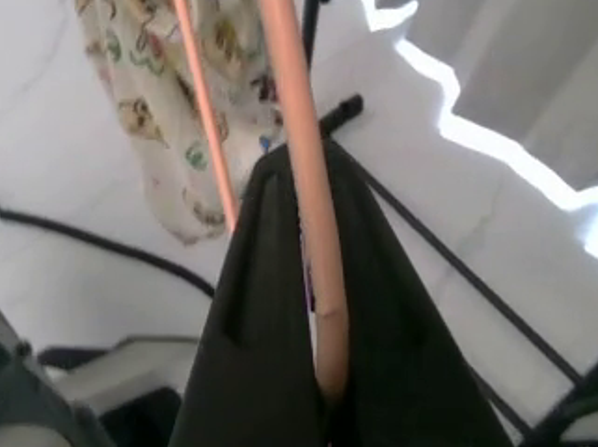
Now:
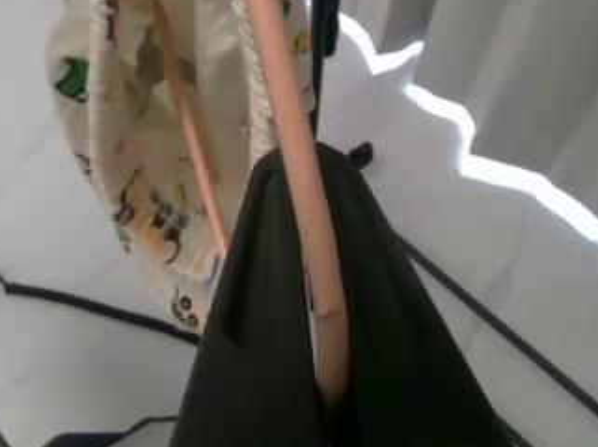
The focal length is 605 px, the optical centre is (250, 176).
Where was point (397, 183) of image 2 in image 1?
[383, 137]
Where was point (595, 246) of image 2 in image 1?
[563, 214]
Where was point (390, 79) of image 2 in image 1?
[385, 36]
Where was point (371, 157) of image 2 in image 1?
[361, 109]
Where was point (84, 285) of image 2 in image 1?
[76, 216]
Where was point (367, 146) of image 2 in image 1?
[358, 98]
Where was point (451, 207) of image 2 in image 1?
[434, 162]
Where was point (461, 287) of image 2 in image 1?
[437, 238]
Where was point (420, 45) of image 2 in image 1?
[415, 4]
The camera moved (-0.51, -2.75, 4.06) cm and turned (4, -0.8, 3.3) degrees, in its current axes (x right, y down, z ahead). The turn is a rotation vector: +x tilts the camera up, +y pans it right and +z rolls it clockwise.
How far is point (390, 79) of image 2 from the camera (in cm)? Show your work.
Match in image 1: (385, 36)
Lens distortion: small
Without the rotation = (385, 36) rotated by (-4, 0.8, -3.3) degrees = (385, 72)
Disparity in y = 72 - 79 = -7 px, too small to triangulate
Depth by eye ≈ 143.3 cm
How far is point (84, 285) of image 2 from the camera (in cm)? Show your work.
Match in image 1: (76, 216)
Lens distortion: small
Without the rotation = (76, 216) rotated by (-4, 0.8, -3.3) degrees = (88, 268)
Disparity in y = 268 - 285 = -17 px
Pixels from centre = 268 - 176 = 92 px
Depth = (focal length × move down - pixels from centre × move ahead) / disparity = (605 × (-2.75) - 92 × 4.06) / (-17) = (-1663.75 - 373.52) / (-17) = -2037.27 / (-17) = 119.8 cm
